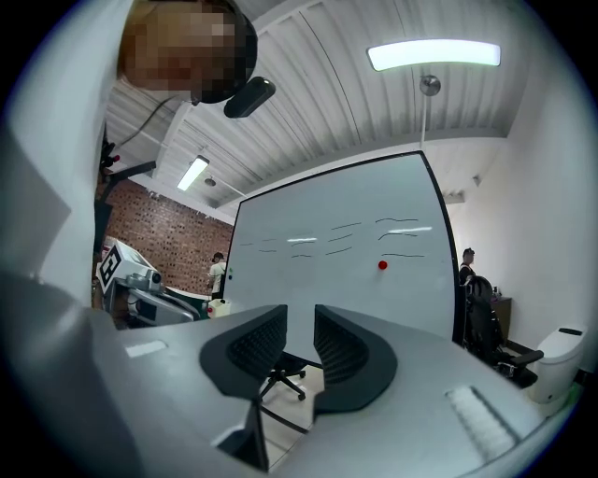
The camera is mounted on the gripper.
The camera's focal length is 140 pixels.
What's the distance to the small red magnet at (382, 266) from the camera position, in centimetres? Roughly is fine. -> 39 cm.
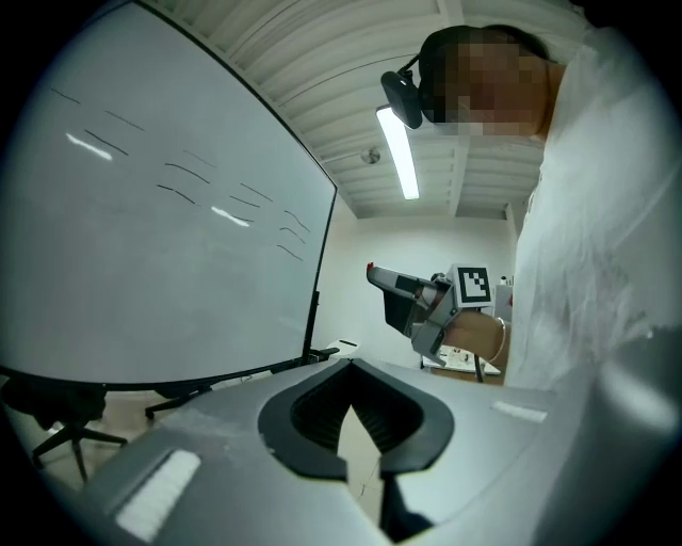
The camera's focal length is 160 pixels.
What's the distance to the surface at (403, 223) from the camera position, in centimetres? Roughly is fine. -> 243 cm.
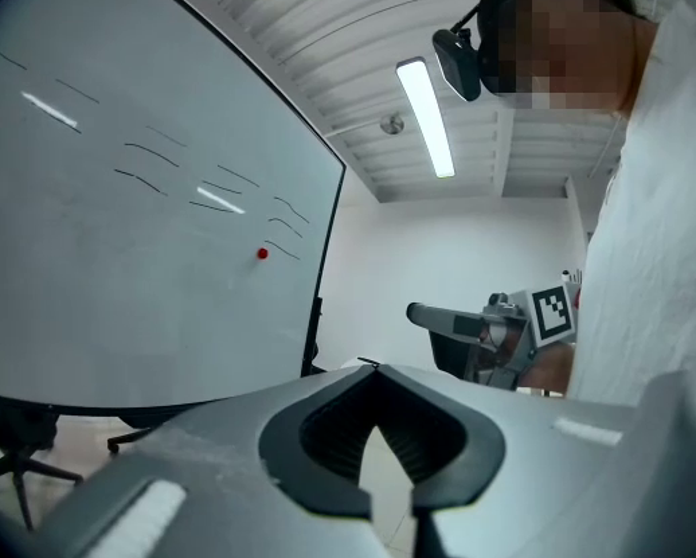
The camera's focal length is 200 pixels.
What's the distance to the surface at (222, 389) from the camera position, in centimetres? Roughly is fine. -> 41 cm.
